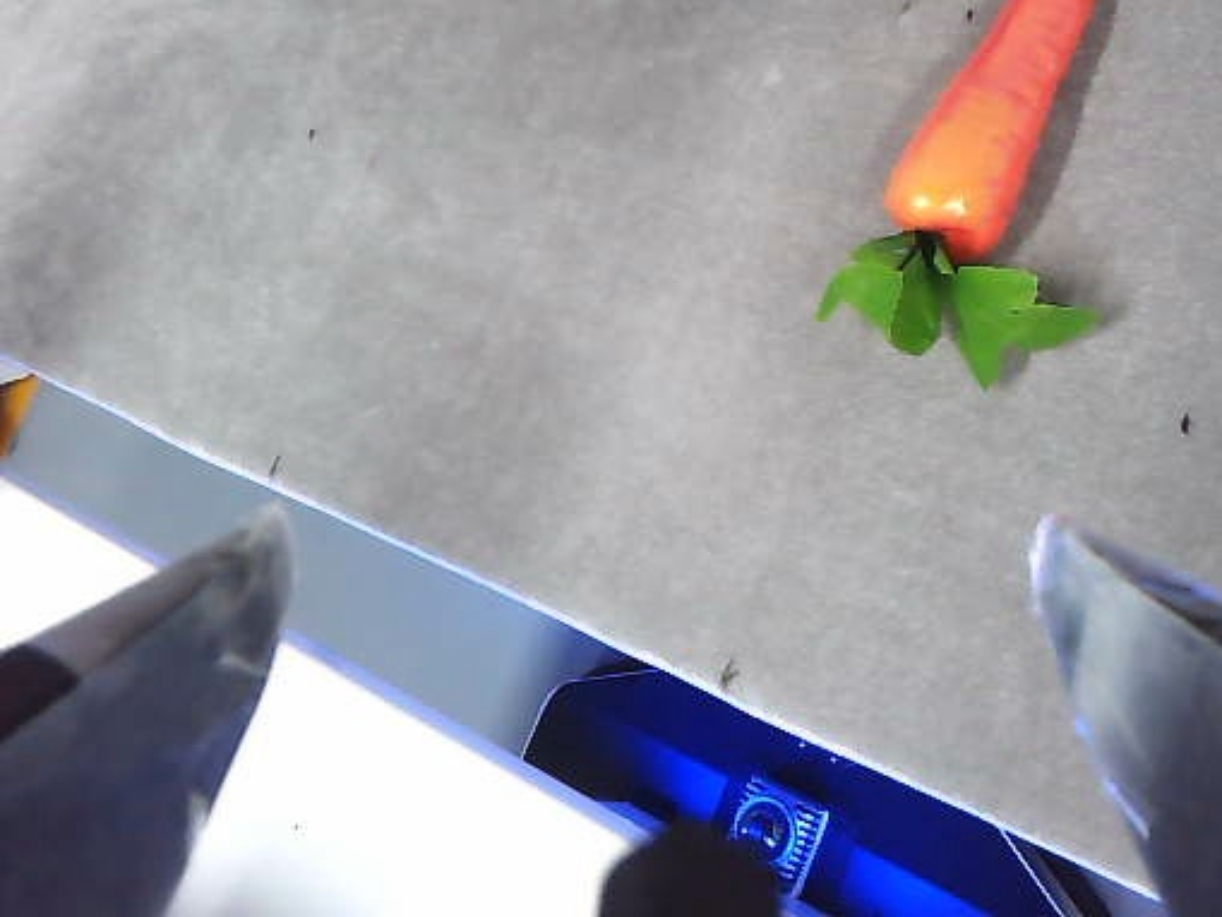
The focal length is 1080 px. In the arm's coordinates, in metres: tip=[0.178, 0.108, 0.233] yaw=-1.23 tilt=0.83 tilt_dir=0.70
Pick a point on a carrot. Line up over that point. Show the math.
Carrot: pixel (959, 174)
Spot straight below the gripper: (936, 692)
Gap right in the picture ≈ 0.027 m
Gap up in the picture ≈ 0.153 m
Picture right, in the arm's axes = (cos(yaw), sin(yaw)) = (cos(-1.23), sin(-1.23)) = (0.334, -0.942)
Picture up, in the arm's axes = (-sin(yaw), cos(yaw)) = (0.942, 0.334)
Move = gap right × picture right + gap up × picture up = 0.027 × (0.334, -0.942) + 0.153 × (0.942, 0.334) = (0.153, 0.026) m
Target = tip + move = (0.178, 0.108) + (0.153, 0.026) = (0.331, 0.134) m
Length of the move = √(0.153² + 0.026²) = 0.155 m
Lined up before the move (within 0.02 m)? 0.155 ≥ 0.02, so no
